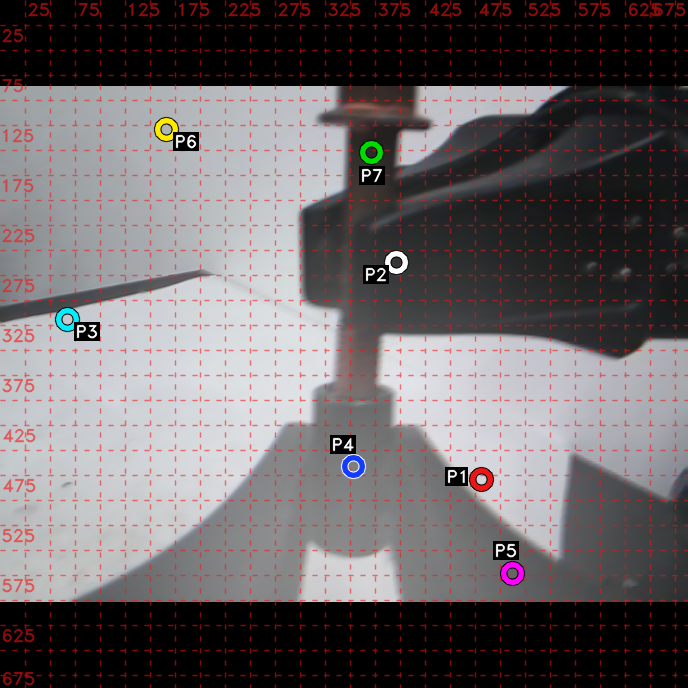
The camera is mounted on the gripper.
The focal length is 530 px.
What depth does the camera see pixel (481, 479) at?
0.564 m
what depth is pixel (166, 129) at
0.832 m
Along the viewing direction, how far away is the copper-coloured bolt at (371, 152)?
0.095 m
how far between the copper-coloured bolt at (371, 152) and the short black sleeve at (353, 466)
0.061 m
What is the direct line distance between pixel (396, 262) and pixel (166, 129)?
0.841 m
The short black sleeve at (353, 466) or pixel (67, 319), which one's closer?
the short black sleeve at (353, 466)
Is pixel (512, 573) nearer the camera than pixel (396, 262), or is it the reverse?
pixel (512, 573)
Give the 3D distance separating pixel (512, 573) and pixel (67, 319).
0.657 m
